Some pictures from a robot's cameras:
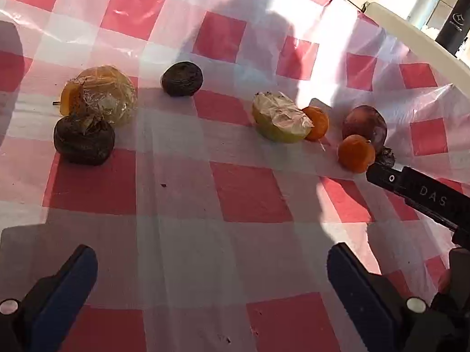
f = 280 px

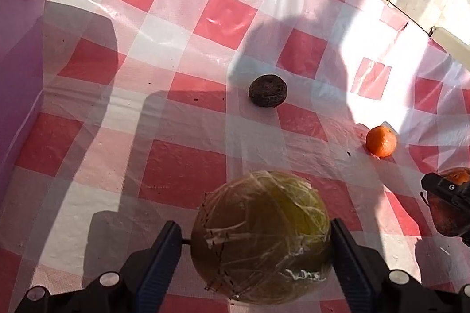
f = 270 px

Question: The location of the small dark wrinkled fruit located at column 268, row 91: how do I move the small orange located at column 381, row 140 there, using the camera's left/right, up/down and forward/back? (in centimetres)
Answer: 13.2 centimetres left, 4.6 centimetres up, 2.6 centimetres back

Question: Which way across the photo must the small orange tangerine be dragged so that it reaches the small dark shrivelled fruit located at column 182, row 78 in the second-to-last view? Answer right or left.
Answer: left

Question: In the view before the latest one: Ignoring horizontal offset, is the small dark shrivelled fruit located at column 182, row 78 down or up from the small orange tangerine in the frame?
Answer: up

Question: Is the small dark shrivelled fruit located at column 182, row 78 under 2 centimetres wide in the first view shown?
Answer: no

